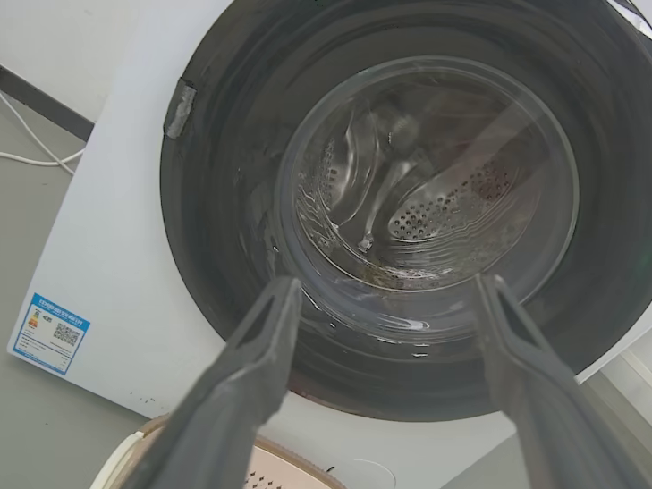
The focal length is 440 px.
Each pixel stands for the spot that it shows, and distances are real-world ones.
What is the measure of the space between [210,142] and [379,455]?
475 millimetres

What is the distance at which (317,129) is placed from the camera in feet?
1.432

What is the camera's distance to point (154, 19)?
1.298ft

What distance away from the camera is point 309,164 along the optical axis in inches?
18.19

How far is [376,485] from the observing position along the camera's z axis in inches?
25.36

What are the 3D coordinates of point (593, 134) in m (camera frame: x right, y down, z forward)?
(0.236, -0.099, 0.361)

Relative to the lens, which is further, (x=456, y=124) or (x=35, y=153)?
(x=35, y=153)

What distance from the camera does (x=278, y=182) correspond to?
0.459m

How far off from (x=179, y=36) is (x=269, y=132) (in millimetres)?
106

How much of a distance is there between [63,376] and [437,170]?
21.33 inches

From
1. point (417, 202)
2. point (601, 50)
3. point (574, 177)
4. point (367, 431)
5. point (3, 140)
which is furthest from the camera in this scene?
point (3, 140)

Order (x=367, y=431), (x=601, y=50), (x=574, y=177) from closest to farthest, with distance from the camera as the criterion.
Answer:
(x=601, y=50), (x=574, y=177), (x=367, y=431)

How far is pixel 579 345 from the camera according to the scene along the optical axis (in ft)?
1.439

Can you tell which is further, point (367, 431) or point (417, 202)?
point (367, 431)

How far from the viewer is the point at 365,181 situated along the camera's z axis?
1.577ft

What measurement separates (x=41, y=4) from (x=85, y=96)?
0.615ft

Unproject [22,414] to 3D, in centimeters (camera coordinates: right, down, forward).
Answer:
(-37.3, 21.1, 58.2)

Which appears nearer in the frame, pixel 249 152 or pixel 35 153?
pixel 249 152

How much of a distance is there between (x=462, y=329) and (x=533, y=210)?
0.162 metres

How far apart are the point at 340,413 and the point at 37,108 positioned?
3.251 ft

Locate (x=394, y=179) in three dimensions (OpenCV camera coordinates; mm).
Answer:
(74, -71, 475)

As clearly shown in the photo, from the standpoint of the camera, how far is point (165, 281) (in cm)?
51.6

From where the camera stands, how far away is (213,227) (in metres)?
0.448
